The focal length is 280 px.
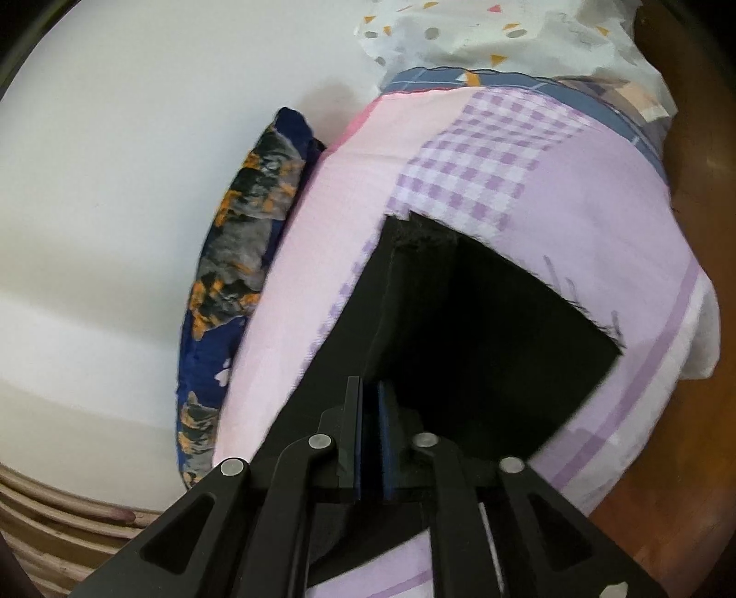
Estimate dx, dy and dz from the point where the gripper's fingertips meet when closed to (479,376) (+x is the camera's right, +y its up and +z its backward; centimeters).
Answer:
(6.7, -0.2, -3.0)

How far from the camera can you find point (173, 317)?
56.8cm

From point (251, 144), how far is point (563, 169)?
56.1 cm

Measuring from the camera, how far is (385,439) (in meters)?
0.082

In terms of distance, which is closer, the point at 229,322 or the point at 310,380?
the point at 310,380

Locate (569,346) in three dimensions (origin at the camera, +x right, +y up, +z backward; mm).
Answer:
(106, -17, -121)

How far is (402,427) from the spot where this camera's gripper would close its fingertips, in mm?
43

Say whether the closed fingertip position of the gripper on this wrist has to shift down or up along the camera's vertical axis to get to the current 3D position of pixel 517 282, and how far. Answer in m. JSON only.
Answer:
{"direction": "up", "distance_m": 0.055}

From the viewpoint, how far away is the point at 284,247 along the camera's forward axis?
477mm

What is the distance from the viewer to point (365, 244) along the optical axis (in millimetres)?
289

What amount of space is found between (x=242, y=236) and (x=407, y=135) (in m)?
0.312

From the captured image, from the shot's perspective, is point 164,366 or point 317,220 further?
point 164,366

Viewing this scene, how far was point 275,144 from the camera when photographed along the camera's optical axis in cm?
39.9

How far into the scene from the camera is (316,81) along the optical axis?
456 mm

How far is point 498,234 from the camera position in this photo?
17.0 cm

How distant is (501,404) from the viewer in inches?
5.65

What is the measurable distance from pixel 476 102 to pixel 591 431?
0.326m

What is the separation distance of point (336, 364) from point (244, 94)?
560mm

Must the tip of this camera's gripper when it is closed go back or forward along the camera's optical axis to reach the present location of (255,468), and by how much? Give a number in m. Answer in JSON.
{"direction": "back", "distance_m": 0.058}

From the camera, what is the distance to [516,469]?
6.3 centimetres

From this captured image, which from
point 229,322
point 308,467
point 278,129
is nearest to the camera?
point 308,467

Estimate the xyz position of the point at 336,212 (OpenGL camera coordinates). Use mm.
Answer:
(-39, 132, -357)

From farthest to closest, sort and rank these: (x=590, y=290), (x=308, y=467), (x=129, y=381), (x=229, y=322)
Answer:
(x=129, y=381)
(x=229, y=322)
(x=590, y=290)
(x=308, y=467)

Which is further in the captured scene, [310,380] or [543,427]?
[310,380]

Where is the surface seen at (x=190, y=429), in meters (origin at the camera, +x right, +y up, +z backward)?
(-0.432, -0.288, -0.561)

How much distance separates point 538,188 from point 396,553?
28.8 cm

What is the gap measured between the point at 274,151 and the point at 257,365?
36.4 cm
